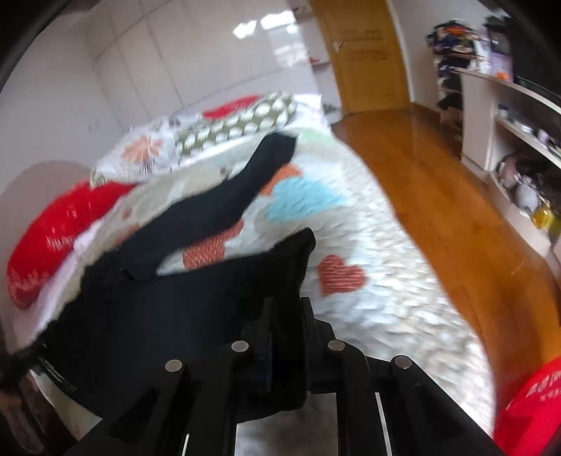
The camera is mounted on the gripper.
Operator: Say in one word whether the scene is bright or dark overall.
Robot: Bright
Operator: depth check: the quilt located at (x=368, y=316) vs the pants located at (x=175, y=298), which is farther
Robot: the pants
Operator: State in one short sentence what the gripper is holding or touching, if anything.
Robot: The gripper appears to be touching the dark garment.
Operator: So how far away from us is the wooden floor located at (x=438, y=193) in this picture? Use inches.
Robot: I'd say 36.6 in.
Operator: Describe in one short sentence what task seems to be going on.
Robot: A dark piece of clothing is being handled on a bed, perhaps to fold it.
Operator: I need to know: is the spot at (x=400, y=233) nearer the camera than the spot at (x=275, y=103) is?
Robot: Yes.
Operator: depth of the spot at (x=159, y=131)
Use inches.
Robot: Its depth is about 27.6 in.
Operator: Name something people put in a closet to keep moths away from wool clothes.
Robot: Cedar blocks
